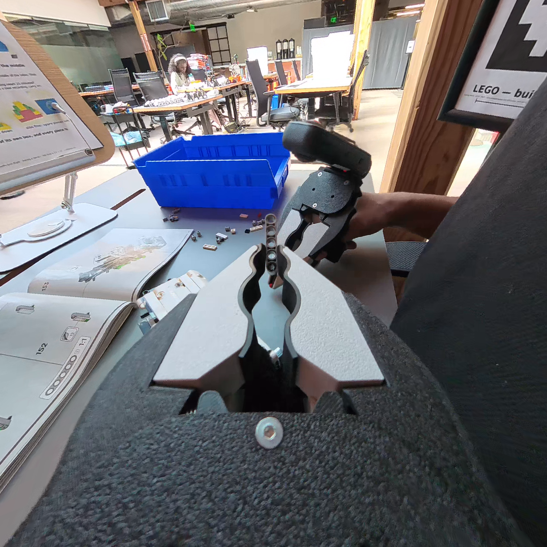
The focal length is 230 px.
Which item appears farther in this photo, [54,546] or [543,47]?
[543,47]

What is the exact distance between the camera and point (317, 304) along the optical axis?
0.299 feet

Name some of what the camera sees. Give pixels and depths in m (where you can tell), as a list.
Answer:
- blue bin [216, 177]: 0.450 m
- stand [100, 118]
- red pin [270, 284]: 0.305 m
- open instruction booklet [104, 266]: 0.352 m

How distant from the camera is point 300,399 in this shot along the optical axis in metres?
0.201

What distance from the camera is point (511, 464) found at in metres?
0.120

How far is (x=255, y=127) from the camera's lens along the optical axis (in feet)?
15.261

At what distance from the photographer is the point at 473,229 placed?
0.579 ft

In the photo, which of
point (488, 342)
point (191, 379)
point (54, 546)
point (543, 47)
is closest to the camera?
point (54, 546)

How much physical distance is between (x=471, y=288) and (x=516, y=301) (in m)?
0.032

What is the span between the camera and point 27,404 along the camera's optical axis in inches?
8.56

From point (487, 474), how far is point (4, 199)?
172.00 inches

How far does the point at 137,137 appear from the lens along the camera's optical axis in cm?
266.6

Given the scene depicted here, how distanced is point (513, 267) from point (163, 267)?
0.390m

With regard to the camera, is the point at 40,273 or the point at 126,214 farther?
the point at 126,214

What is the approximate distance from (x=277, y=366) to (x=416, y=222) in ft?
0.946

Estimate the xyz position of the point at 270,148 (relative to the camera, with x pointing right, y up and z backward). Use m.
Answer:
(-0.008, 0.316, -0.581)

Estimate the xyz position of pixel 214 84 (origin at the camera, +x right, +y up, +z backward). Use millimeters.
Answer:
(-906, 2887, -3500)

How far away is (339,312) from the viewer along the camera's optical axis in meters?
0.087
